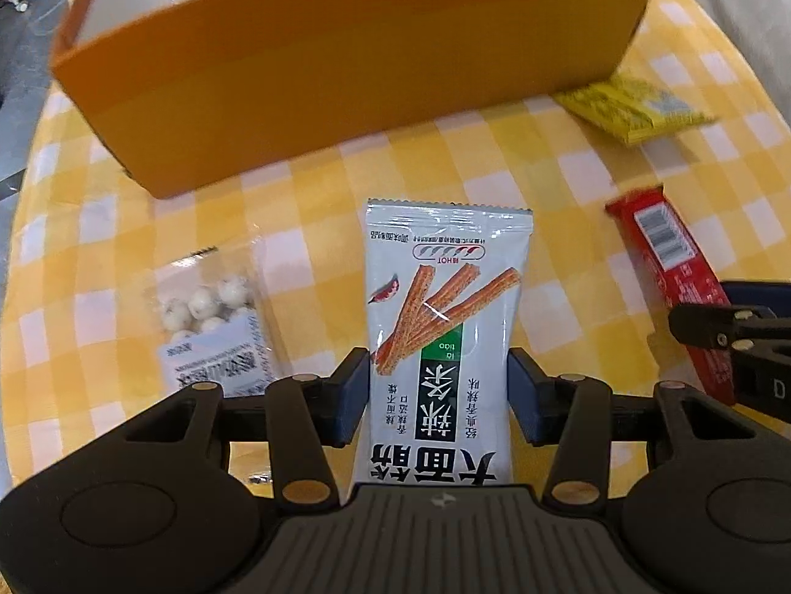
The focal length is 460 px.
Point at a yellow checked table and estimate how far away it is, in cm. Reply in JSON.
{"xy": [331, 209], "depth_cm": 22.6}
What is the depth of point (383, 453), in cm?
13.8
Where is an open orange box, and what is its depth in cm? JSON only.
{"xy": [343, 86], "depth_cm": 20.3}
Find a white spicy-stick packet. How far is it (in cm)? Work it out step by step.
Pixel: (441, 325)
Opposite edges: (370, 341), (507, 347)
Size in pixels = sqrt((507 - 370)**2 + (347 - 341)**2) = 137 px
Real size ~ 4.5 cm
Depth = focal length * real size / size in pixels = 460 * 4.5 / 137 = 15.1 cm
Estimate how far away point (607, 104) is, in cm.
23.6
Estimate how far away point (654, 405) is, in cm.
8.9
